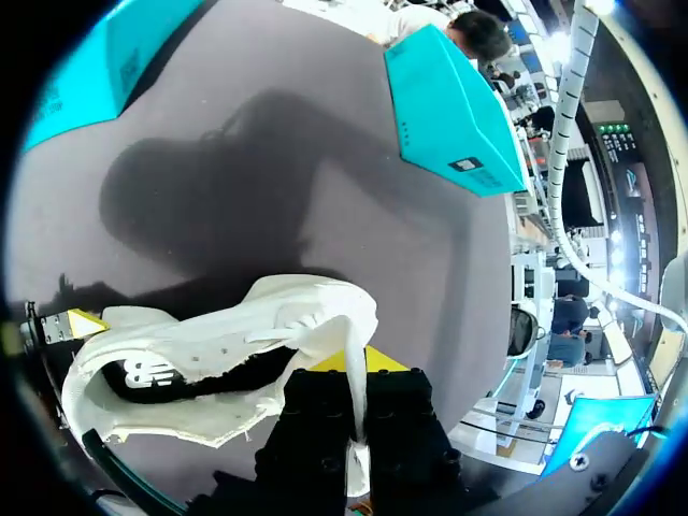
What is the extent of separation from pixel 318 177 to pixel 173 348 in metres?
0.226

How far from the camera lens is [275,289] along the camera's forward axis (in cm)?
19.3

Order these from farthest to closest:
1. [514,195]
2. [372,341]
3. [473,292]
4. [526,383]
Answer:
[514,195] > [526,383] > [473,292] > [372,341]

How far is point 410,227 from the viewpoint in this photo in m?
0.345

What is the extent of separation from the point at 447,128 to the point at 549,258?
660.6cm

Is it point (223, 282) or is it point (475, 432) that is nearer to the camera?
point (223, 282)

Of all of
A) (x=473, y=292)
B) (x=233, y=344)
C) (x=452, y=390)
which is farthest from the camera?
(x=473, y=292)

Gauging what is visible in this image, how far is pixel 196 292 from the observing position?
0.540 ft

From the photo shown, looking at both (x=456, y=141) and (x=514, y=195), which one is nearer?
(x=456, y=141)

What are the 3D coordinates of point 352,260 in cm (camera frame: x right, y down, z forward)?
(-0.8, -0.4, 27.4)

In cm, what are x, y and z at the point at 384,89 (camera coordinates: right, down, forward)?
(4.7, -32.2, 32.4)

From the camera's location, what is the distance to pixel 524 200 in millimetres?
1845

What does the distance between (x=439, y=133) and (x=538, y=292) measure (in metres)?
1.712

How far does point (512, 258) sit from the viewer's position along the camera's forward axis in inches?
61.47

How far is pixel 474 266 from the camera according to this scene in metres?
0.502

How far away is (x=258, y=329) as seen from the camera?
14.2 centimetres

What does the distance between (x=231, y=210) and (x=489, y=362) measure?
78.0 centimetres

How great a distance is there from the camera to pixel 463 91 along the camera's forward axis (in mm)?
229

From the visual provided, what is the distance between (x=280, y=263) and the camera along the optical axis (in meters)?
0.218

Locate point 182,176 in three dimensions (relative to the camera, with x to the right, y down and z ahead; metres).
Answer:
(-0.166, -0.082, 0.153)

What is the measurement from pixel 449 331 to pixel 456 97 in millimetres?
423

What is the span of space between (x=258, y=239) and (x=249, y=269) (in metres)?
0.030

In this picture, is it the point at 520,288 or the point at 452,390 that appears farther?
the point at 520,288
